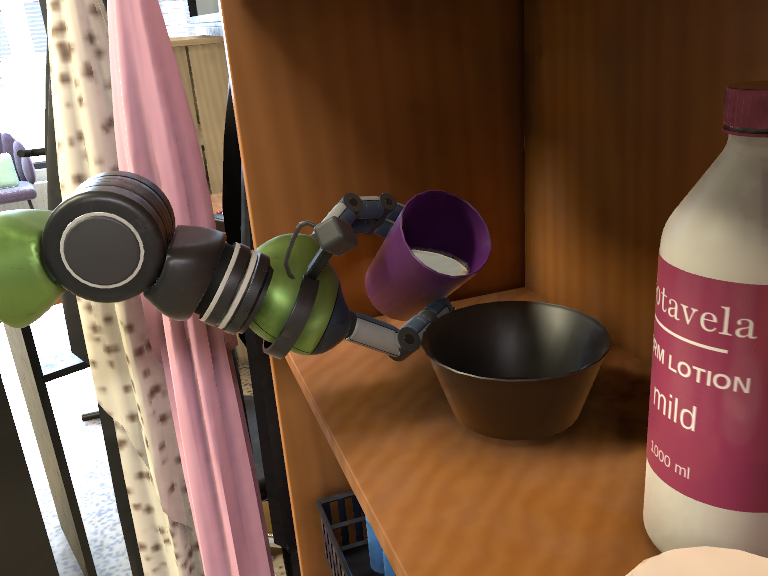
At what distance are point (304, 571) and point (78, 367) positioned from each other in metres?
1.082

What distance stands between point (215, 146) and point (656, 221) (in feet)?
7.755

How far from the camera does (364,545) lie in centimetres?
79.3

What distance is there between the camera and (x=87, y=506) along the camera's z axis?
2.193 metres

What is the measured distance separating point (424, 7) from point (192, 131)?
232mm

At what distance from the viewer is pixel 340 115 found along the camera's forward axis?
649mm

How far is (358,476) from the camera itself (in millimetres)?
478

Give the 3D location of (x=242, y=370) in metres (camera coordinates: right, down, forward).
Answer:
(-0.572, 0.333, 2.964)

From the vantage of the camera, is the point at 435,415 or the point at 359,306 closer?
the point at 435,415

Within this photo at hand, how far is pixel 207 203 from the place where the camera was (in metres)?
0.674

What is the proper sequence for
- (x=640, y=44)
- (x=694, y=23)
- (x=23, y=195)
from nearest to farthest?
(x=694, y=23) → (x=640, y=44) → (x=23, y=195)

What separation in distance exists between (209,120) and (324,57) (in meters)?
2.169

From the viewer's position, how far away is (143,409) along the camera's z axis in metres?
0.772

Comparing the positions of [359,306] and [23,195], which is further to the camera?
[23,195]

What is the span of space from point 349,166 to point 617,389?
301 millimetres

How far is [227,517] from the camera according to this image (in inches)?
30.11

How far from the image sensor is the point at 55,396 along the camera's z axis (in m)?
2.873

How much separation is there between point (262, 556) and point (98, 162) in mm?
452

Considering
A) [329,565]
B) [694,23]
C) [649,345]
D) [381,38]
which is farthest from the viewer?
[329,565]

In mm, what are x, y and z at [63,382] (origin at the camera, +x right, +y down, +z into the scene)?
(-1303, 384, 2983)

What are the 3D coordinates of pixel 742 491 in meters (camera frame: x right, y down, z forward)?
(0.168, 0.095, 0.344)

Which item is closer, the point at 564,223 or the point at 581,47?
the point at 581,47

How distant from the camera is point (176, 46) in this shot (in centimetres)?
255.3
